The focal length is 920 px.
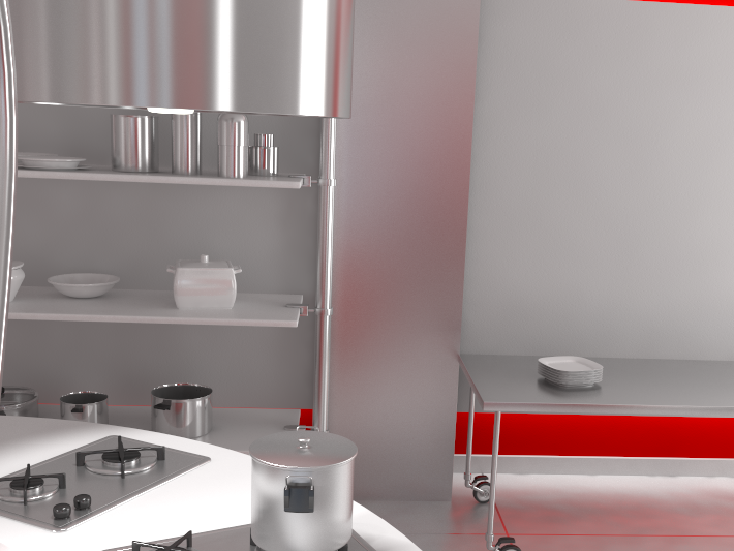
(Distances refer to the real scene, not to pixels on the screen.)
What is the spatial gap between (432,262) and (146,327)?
126 centimetres

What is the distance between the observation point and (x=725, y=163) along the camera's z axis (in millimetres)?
3938

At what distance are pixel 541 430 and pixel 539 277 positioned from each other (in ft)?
2.85

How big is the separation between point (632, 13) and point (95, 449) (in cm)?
285

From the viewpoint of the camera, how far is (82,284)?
3576 millimetres

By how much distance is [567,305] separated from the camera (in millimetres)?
4018

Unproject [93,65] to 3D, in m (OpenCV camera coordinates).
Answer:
(-0.39, -0.30, 1.35)

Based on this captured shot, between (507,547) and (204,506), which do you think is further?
(507,547)

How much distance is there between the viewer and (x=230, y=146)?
3.36 m

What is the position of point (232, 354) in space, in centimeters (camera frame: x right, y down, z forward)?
(-58, 34, 401)

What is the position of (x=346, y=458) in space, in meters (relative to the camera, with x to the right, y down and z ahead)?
(-0.03, 0.31, 1.55)

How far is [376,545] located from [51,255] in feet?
8.76

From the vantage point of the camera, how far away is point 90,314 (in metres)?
3.38

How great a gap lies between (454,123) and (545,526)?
1745mm

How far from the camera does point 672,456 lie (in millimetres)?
4467

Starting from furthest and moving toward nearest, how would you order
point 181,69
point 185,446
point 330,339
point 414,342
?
point 414,342, point 330,339, point 185,446, point 181,69

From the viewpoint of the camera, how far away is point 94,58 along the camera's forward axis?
1.35m

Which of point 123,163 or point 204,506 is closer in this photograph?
point 204,506

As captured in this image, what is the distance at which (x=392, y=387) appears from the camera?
398 centimetres

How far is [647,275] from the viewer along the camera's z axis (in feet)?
13.1

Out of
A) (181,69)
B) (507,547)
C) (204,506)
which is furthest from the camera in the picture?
(507,547)

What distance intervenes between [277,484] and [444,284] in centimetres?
246

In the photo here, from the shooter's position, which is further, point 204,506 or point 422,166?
point 422,166
